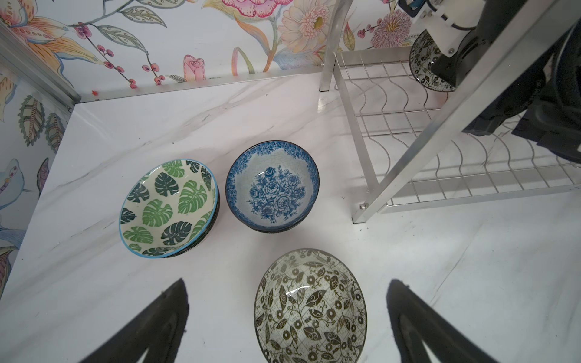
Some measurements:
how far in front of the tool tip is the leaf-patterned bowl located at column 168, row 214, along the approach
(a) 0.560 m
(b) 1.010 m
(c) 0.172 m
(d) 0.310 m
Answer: (c)
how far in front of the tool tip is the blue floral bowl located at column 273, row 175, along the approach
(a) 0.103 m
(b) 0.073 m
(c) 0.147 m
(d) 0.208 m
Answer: (d)
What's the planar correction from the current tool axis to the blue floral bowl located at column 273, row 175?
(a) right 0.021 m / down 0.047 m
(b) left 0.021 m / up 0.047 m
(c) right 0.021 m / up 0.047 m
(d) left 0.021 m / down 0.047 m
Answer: (d)
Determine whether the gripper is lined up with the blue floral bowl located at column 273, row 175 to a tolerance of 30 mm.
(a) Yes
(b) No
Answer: (b)
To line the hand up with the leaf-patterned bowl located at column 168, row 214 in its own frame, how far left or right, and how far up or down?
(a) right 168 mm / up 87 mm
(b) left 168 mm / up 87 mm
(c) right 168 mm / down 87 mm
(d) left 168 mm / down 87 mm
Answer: (d)
